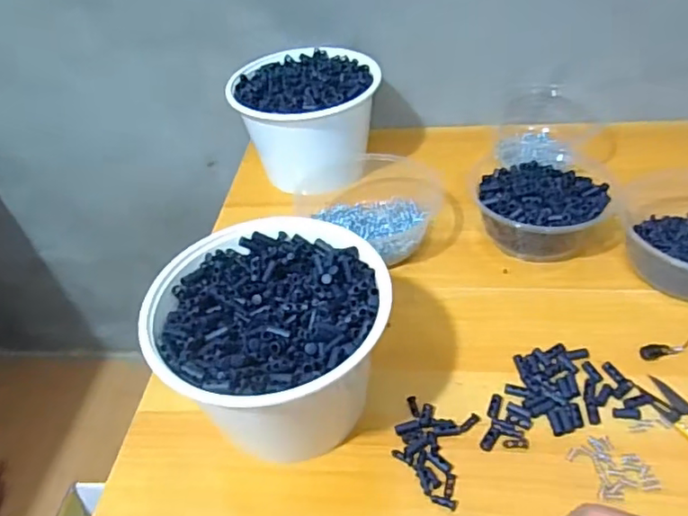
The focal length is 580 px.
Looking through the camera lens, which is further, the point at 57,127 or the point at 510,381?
the point at 57,127

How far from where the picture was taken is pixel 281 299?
17.12 inches

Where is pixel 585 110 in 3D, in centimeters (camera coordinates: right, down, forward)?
(30.6, -18.7, 73.7)

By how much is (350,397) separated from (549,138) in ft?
1.394

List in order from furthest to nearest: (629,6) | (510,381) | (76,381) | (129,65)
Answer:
(76,381) → (129,65) → (629,6) → (510,381)

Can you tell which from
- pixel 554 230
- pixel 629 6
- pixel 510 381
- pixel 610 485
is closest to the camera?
pixel 610 485

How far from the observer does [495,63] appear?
717 mm

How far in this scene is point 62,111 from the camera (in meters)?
0.844

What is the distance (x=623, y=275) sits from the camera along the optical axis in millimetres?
541

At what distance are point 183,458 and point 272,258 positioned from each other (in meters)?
0.160

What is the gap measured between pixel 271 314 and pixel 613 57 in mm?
550

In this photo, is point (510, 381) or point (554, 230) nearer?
point (510, 381)

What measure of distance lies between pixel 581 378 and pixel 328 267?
21.7 centimetres

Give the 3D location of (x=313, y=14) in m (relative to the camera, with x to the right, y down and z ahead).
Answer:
(-0.036, -0.288, 0.690)

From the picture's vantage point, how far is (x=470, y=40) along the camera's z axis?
700 mm

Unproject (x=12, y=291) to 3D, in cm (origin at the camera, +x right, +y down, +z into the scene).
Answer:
(-63.8, 6.5, 112.1)

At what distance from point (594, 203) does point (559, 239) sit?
1.79 inches

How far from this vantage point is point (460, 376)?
0.469 metres

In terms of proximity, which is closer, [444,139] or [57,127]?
[444,139]

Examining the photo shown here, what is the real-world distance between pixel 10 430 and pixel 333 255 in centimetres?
103.4

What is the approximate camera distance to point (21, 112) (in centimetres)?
85.4

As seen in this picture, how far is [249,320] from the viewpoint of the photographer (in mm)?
431

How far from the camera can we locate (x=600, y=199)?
534 millimetres
